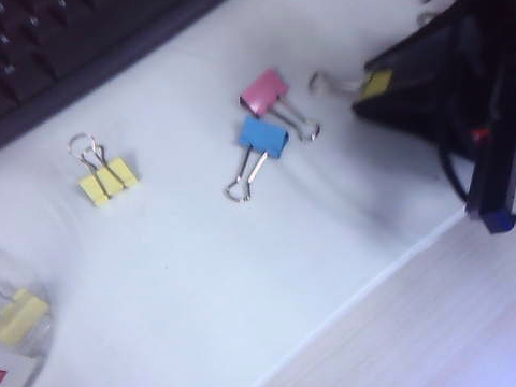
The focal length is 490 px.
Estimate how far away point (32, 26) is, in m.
0.282
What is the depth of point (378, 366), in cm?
30.0
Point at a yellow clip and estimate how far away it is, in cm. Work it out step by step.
Position in the image: (22, 314)
Endpoints: (6, 306), (30, 328)
Span in pixels = sqrt((30 - 6)**2 + (328 - 306)**2) = 33 px
Real span ~ 1.6 cm
Distance from the camera = focal length * real span / span in pixels = 490 * 1.6 / 33 = 23.8 cm
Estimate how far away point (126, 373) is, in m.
0.243
